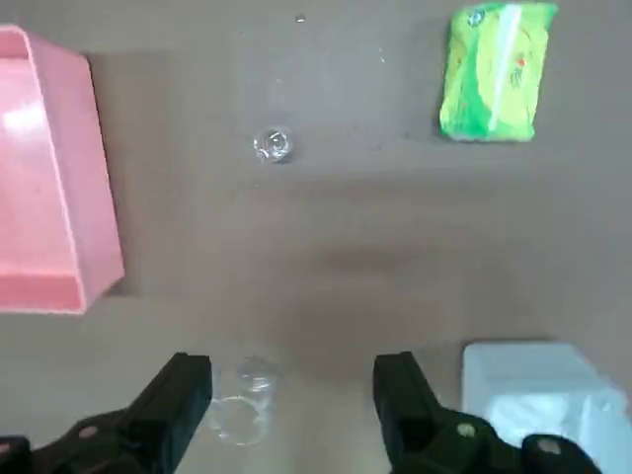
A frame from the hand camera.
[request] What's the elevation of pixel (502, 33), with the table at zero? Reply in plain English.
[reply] It's 68 millimetres up.
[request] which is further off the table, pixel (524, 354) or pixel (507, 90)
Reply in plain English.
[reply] Pixel (507, 90) is higher.
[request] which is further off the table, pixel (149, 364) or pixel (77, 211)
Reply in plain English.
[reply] Pixel (77, 211) is higher.
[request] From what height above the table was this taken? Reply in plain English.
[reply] The camera is at 495 millimetres.
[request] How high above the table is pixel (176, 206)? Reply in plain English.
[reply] Its height is 0 millimetres.
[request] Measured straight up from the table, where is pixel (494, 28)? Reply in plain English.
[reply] It's 66 millimetres up.
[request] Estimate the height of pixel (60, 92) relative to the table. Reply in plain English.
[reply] It's 70 millimetres up.
